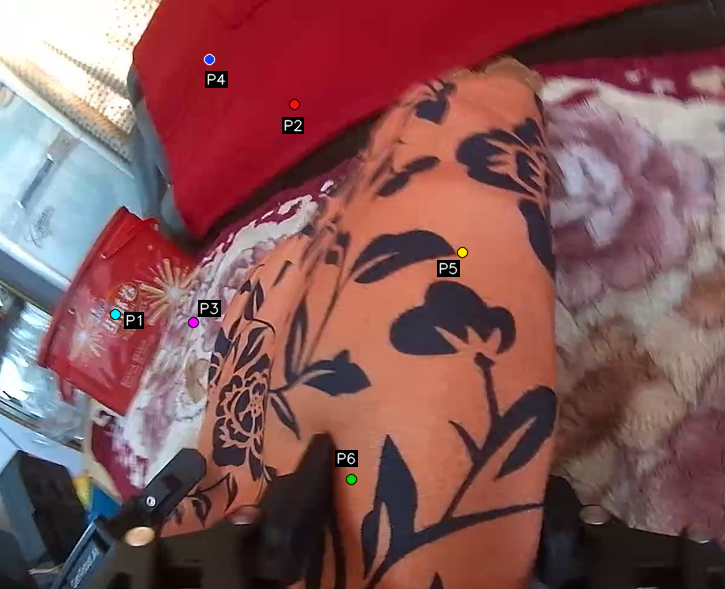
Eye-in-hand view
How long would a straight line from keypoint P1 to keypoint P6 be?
60.5cm
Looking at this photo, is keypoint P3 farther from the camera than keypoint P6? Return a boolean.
true
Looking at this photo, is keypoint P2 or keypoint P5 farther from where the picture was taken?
keypoint P2
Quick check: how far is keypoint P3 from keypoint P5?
40.5cm
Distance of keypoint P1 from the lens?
52.3cm
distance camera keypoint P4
48.7cm
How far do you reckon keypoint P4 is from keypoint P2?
22.3cm
